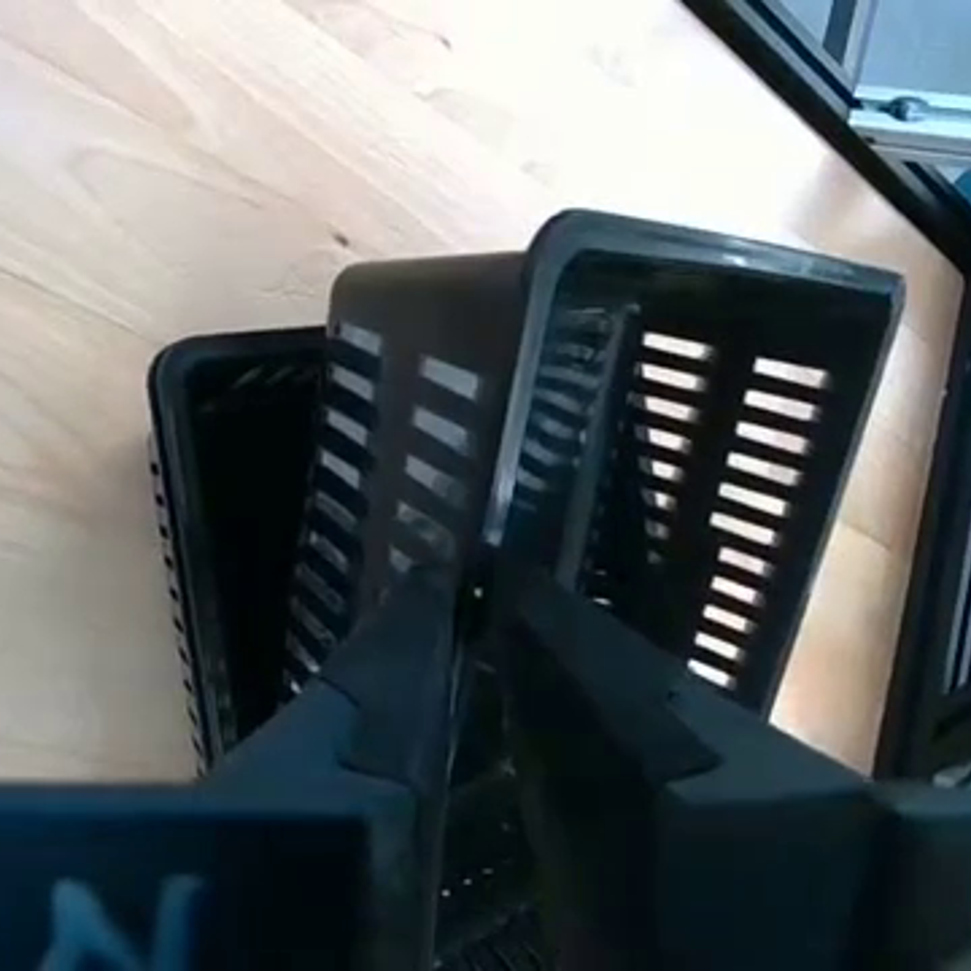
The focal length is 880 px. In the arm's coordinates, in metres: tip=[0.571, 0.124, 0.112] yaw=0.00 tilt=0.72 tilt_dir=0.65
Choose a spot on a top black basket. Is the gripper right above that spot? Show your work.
Top black basket: pixel (600, 389)
Going straight down, the gripper lands at: (280, 607)
Offset right in the picture ≈ 0.054 m
Offset up in the picture ≈ 0.040 m
Picture right, in the arm's axes = (cos(yaw), sin(yaw)) = (cos(0.00), sin(0.00)) = (1.000, 0.000)
Picture up, in the arm's axes = (-sin(yaw), cos(yaw)) = (0.000, 1.000)
Move = offset right × picture right + offset up × picture up = 0.054 × (1.000, 0.000) + 0.040 × (0.000, 1.000) = (0.054, 0.040) m
Target = tip + move = (0.571, 0.124) + (0.054, 0.040) = (0.625, 0.164) m
Length of the move = √(0.054² + 0.040²) = 0.067 m
Lined up (within 0.02 m)? 0.067 ≥ 0.02, so no
